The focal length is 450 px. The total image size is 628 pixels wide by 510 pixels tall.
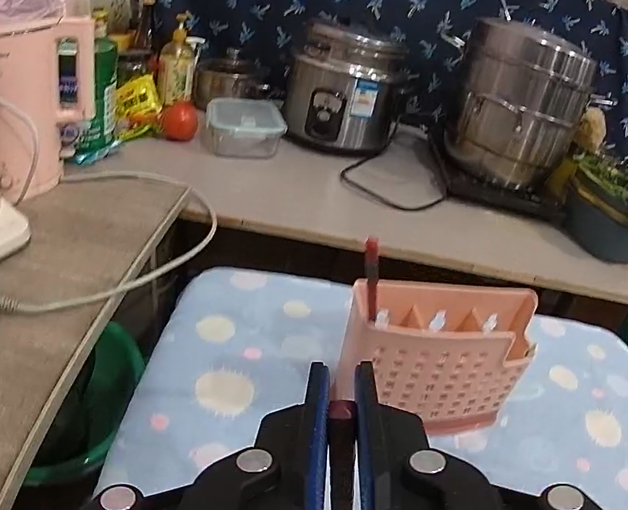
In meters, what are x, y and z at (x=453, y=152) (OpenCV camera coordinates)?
(0.288, -0.214, 0.872)

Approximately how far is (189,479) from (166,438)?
0.163ft

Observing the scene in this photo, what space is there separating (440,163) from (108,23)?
85.0 cm

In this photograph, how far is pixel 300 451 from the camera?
0.081 m

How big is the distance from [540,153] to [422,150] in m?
0.347

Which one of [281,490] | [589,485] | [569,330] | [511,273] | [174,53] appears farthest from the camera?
[174,53]

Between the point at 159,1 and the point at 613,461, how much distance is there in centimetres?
134.8

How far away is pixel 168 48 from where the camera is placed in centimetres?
89.7

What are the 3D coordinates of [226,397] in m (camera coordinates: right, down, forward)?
(-0.090, 0.143, 0.428)

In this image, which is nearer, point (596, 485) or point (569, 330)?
point (596, 485)

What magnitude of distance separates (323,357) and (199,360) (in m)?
0.139

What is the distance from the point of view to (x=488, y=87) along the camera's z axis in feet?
2.455

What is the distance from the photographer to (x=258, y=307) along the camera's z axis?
1.815 feet

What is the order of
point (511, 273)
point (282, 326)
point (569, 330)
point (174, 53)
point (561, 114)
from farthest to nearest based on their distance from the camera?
point (174, 53)
point (561, 114)
point (511, 273)
point (569, 330)
point (282, 326)

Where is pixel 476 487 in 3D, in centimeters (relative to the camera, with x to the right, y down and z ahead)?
(2.6, 3.8, 6.3)

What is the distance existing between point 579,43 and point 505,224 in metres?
0.636

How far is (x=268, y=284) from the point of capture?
594 millimetres

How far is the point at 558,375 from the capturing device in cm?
51.3

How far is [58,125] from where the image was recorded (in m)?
0.552

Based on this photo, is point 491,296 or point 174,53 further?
point 174,53

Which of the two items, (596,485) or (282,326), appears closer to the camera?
(596,485)

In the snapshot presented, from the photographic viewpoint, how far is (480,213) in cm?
82.2

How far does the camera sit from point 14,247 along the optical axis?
0.431m
